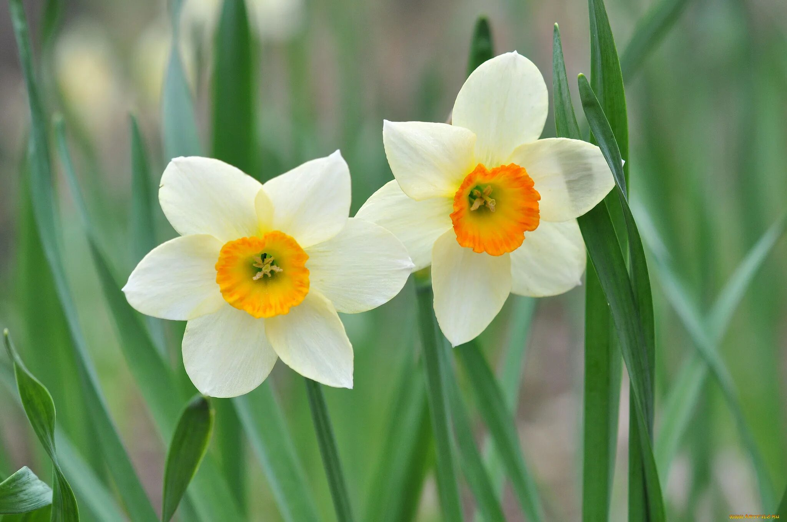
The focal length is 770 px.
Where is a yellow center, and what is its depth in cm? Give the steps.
Pixel: (263, 273)
Edge pixels: (216, 272), (307, 276)
Size in pixels = √((307 − 216)² + (276 − 272)²) = 91 px
Actual size ≈ 2.3 cm
Depth = focal length × actual size / size in pixels = 770 × 2.3 / 91 = 19.5 cm
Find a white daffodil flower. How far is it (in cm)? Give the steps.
Pixel: (488, 198)
Edge pixels: (470, 339), (507, 54)
Size in pixels = √((507 − 470)² + (339 − 54)²) = 287 px
Actual size ≈ 7.2 cm
Depth = focal length × actual size / size in pixels = 770 × 7.2 / 287 = 19.3 cm
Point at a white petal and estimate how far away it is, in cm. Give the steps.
Pixel: (467, 288)
Edge pixels: (452, 230), (469, 340)
Size in pixels = √((469 − 452)² + (340 − 230)²) = 111 px
Actual size ≈ 2.8 cm
Depth = focal length × actual size / size in pixels = 770 × 2.8 / 111 = 19.4 cm
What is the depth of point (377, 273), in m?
0.185
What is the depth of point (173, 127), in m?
0.271
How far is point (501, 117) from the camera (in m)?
0.189
